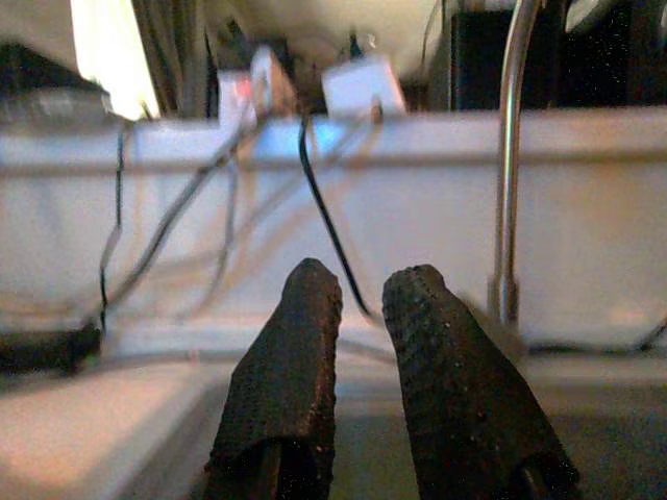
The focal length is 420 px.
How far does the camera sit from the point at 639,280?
16.06 inches

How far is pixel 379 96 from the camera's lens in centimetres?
35.7

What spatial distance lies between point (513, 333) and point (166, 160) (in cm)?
35.1

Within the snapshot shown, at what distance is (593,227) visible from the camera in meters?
0.40

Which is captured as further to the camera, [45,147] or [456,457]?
[45,147]

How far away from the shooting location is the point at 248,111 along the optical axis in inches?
17.72

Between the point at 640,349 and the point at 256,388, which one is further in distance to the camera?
the point at 640,349

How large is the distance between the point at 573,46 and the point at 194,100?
17.23 inches

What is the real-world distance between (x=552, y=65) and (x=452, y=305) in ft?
1.57

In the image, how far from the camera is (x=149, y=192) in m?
0.42

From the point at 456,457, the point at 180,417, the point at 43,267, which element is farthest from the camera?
the point at 43,267

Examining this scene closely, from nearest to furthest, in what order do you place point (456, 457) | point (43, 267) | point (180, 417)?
1. point (456, 457)
2. point (180, 417)
3. point (43, 267)

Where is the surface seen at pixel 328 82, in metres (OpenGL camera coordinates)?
(-0.004, 0.143, -0.367)

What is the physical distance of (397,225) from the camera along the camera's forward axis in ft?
1.32

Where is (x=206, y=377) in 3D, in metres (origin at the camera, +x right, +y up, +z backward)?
(-0.116, -0.122, -0.382)

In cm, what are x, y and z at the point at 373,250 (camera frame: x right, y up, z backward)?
(3.9, -0.5, -40.7)

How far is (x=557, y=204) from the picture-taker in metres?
0.40

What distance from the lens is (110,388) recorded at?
367 mm

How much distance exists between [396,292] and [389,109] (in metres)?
0.29

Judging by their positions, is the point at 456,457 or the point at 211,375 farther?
the point at 211,375

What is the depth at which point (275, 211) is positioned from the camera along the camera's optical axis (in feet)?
1.33

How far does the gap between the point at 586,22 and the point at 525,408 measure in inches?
21.78

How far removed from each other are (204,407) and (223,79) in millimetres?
337
